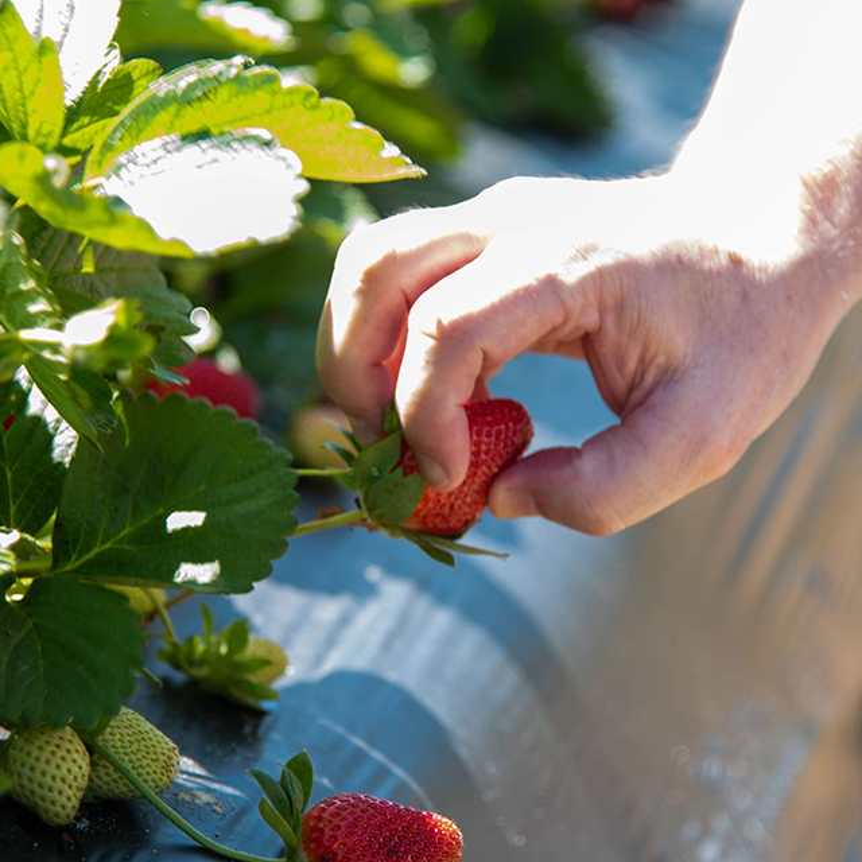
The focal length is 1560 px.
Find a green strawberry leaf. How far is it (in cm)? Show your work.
Pixel: (252, 109)
Edge pixels: (128, 107), (422, 171)
Apparent size = sqrt((422 - 128)^2 + (171 - 107)^2) = 301 px
Real size ≈ 6.8 cm
Depth = focal length * real size / apparent size = 1560 * 6.8 / 301 = 35.2 cm
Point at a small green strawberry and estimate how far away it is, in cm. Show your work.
Pixel: (135, 756)
Edge pixels: (90, 799), (159, 732)
Apparent size = sqrt((159 - 90)^2 + (799 - 732)^2) = 96 px
Real size ≈ 2.5 cm
Depth = focal length * real size / apparent size = 1560 * 2.5 / 96 = 40.6 cm
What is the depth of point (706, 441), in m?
0.468
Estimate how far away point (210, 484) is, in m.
0.394
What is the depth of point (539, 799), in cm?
53.0
